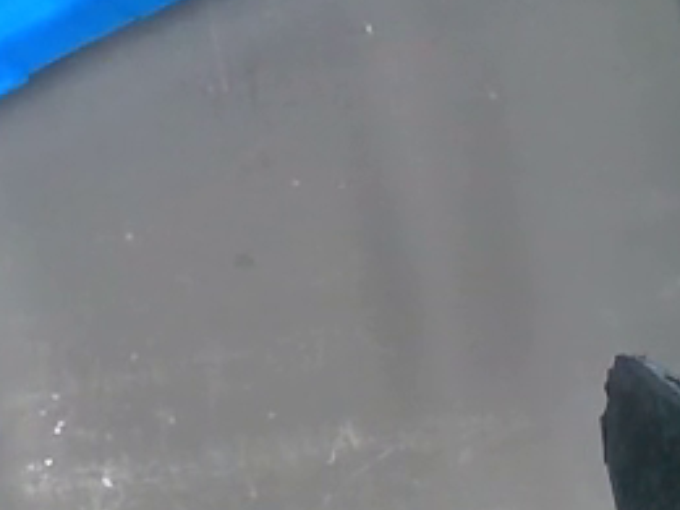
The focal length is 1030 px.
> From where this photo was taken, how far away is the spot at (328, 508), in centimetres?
Maybe 31.2 cm.
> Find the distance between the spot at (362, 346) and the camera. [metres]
Approximately 0.311 m.
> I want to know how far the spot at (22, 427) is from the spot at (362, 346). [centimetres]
~11.8 cm
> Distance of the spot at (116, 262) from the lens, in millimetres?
Around 331 mm.
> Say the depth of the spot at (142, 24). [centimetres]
Roughly 33.1 cm.
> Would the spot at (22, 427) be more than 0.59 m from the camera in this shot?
No
